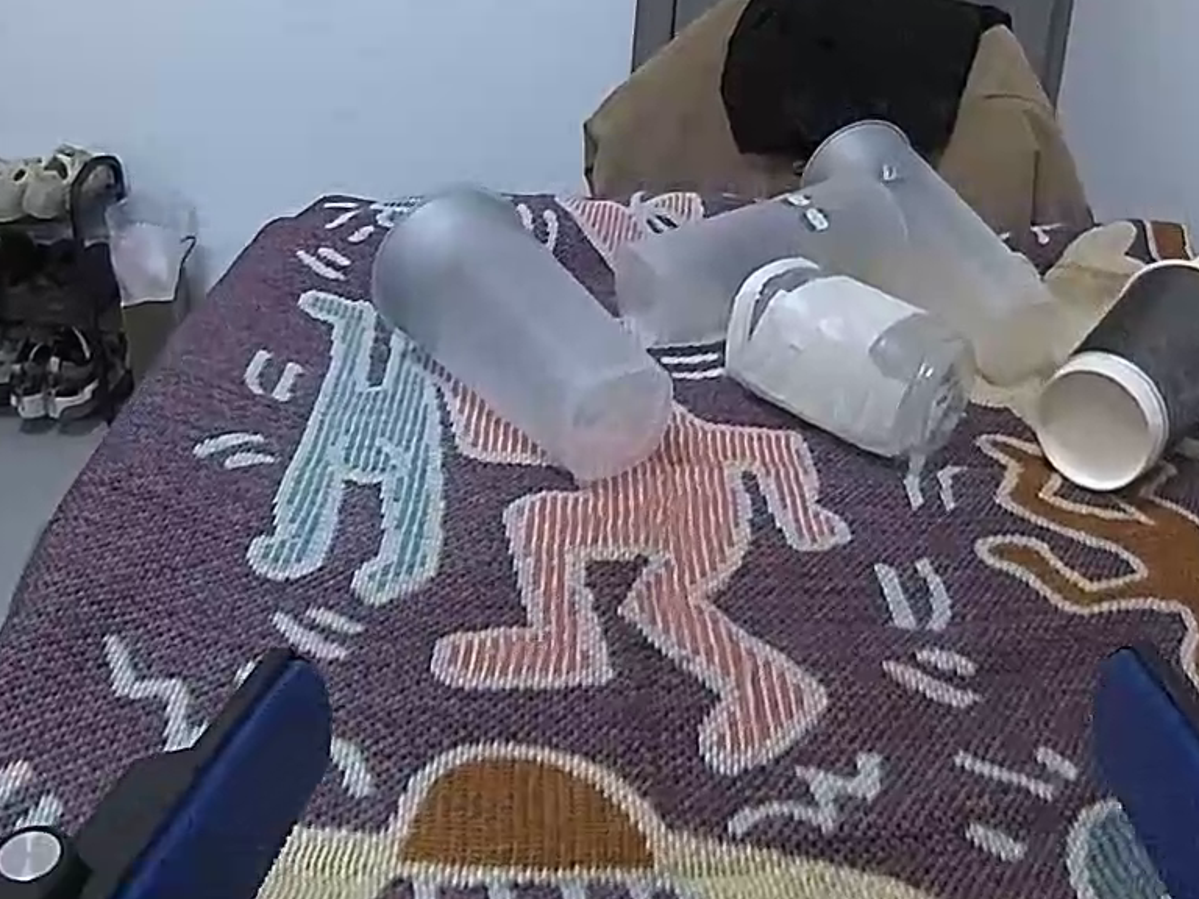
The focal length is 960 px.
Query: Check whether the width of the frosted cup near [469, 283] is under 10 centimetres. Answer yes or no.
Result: Yes
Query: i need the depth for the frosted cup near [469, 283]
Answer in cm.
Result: Approximately 42 centimetres.
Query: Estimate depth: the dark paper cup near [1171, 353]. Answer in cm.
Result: 43 centimetres or so.
